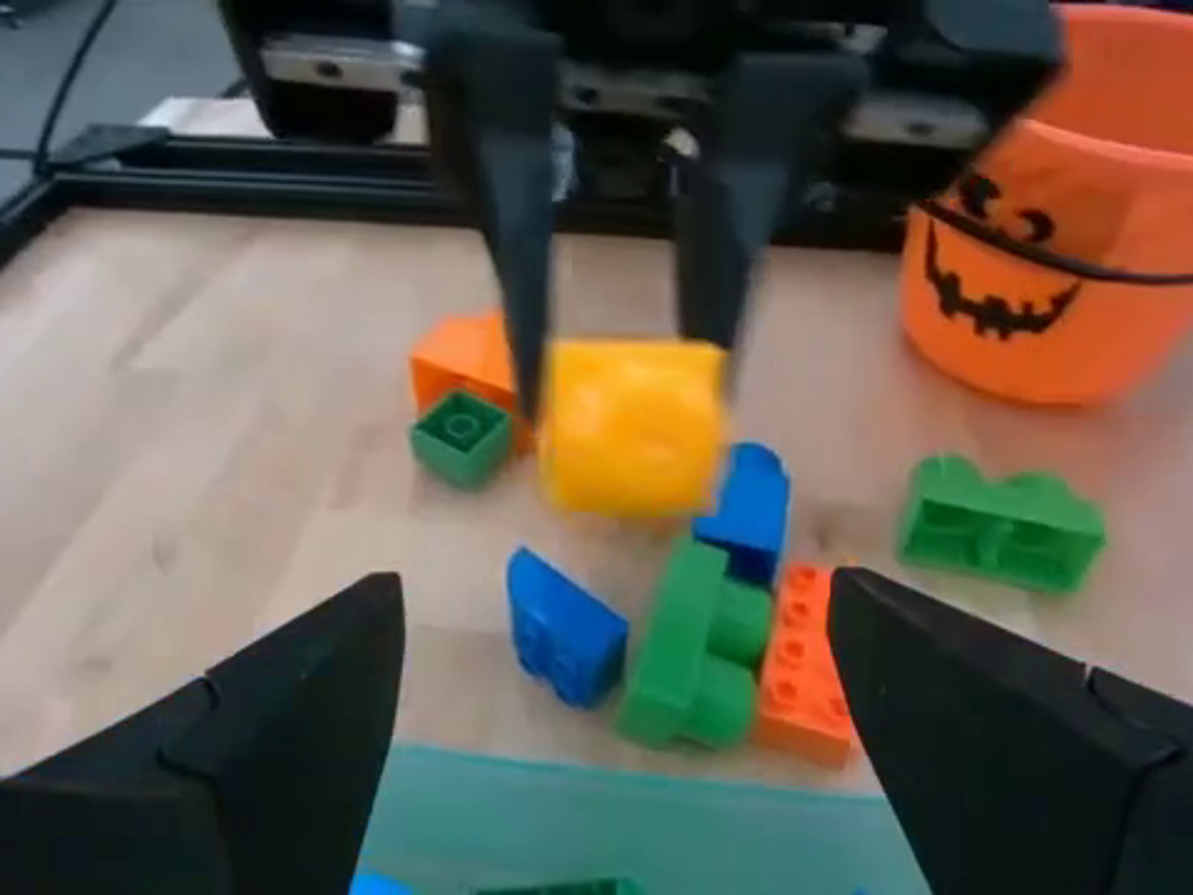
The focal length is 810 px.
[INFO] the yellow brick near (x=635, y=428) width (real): 3.1cm
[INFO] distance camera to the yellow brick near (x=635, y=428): 13.4cm
